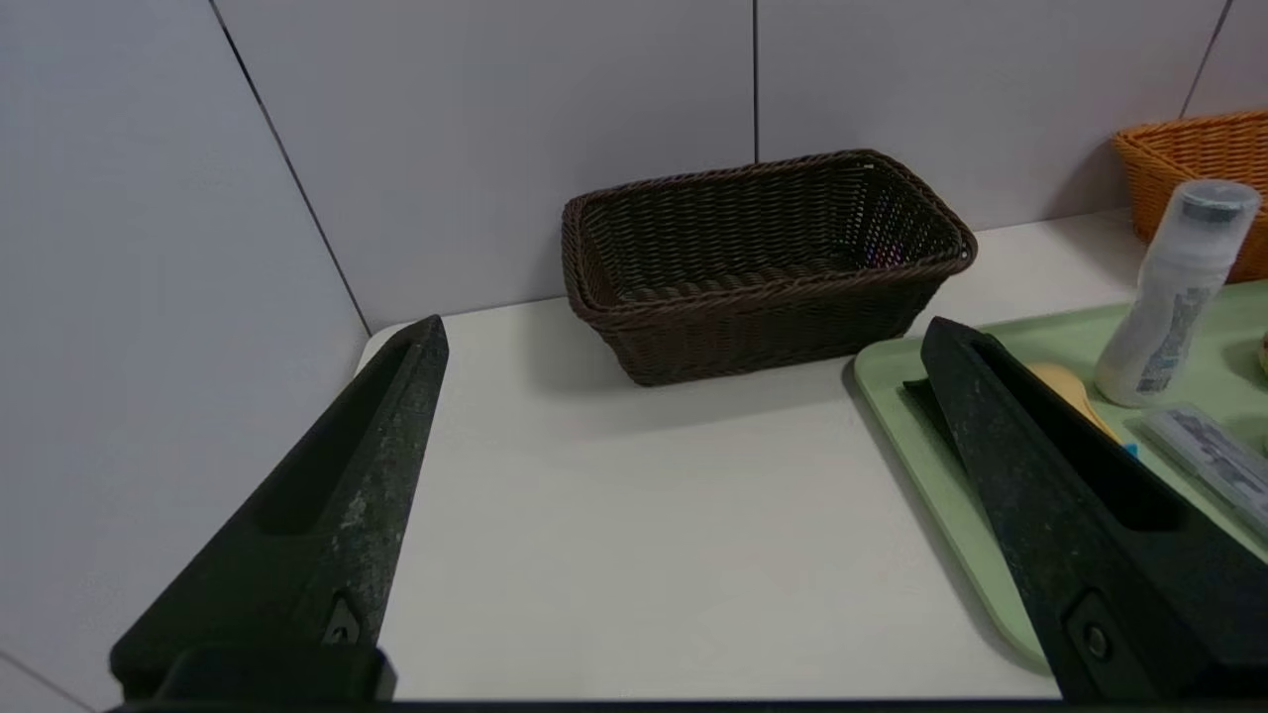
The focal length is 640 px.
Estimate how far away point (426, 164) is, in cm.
54.9
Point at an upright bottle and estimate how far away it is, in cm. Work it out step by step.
Pixel: (1169, 292)
Edges: (1120, 405), (1225, 181)
Span in pixels = sqrt((1225 - 1120)^2 + (405 - 181)^2) = 247 px
Physical span ≈ 14.8 cm
Distance = focal length * physical span / span in pixels = 640 * 14.8 / 247 = 38.3 cm
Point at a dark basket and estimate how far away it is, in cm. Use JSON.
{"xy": [762, 262], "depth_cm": 60.8}
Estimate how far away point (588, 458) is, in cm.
47.0
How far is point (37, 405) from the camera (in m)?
0.286
